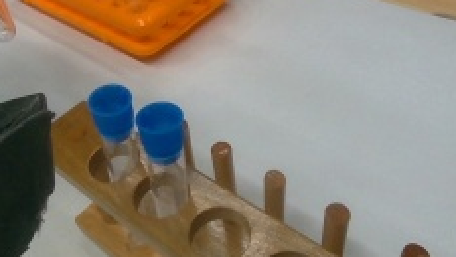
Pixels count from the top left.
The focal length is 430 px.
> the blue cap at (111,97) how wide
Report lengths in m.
0.015
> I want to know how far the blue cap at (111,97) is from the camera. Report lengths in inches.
6.3
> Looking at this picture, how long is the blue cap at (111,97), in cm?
2.2
